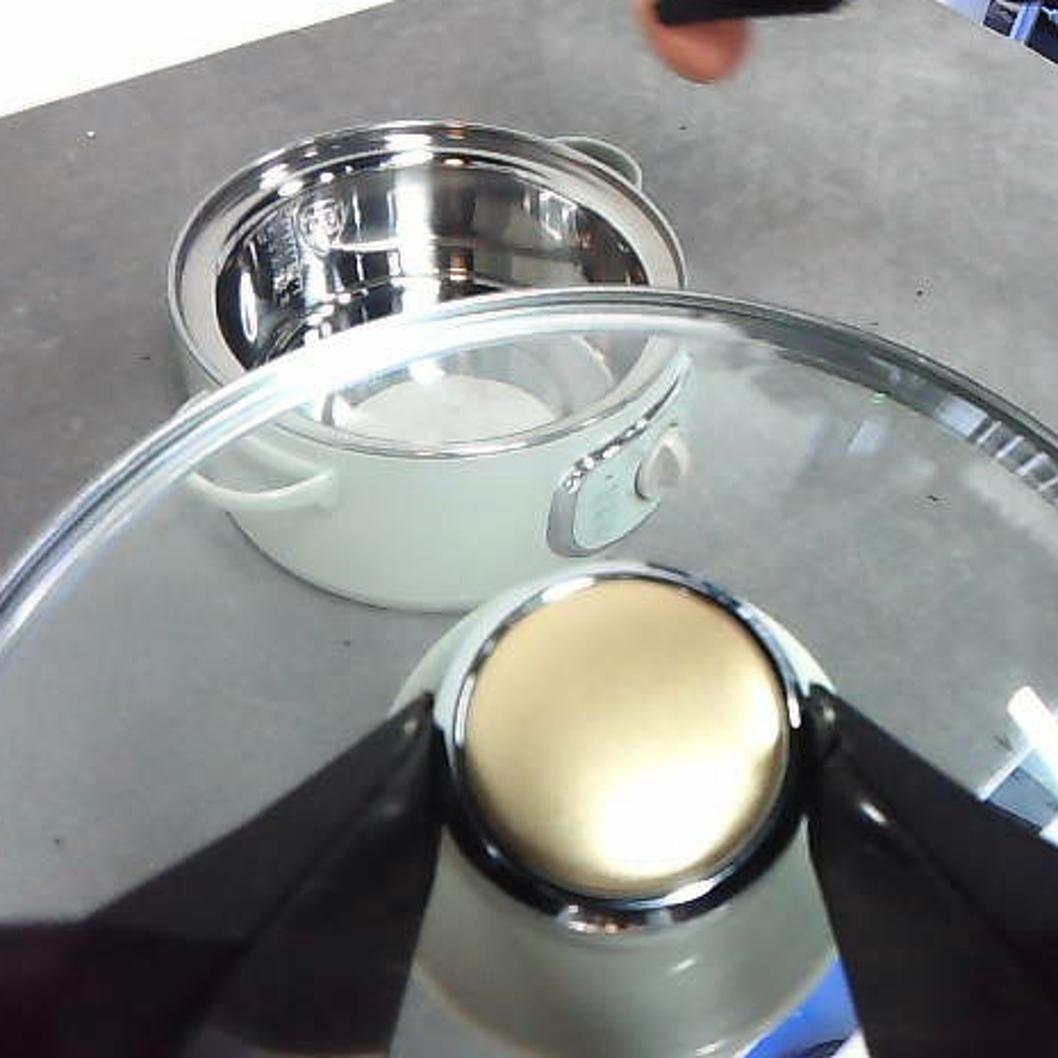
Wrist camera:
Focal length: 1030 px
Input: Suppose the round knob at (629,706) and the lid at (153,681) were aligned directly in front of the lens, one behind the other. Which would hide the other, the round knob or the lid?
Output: the round knob
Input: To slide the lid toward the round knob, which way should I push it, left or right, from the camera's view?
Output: right
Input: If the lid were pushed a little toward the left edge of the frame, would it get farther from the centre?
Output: yes
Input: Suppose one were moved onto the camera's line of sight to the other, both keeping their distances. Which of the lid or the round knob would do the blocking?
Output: the round knob
